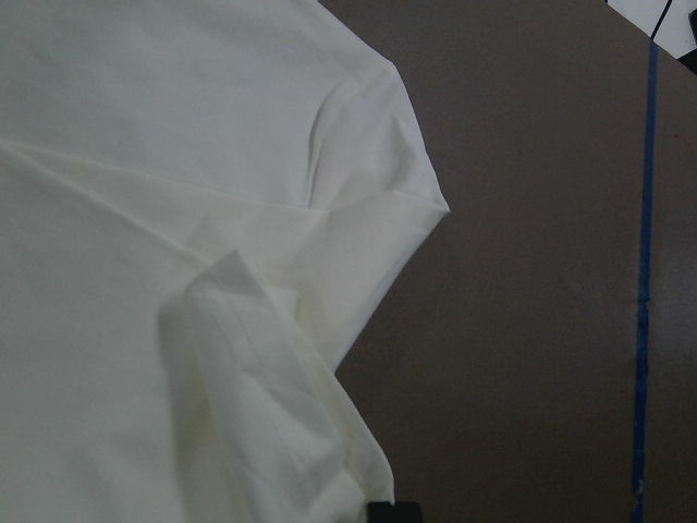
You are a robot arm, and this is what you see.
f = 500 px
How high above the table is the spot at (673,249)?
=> About 0.0 cm
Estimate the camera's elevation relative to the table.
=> About 20.3 cm
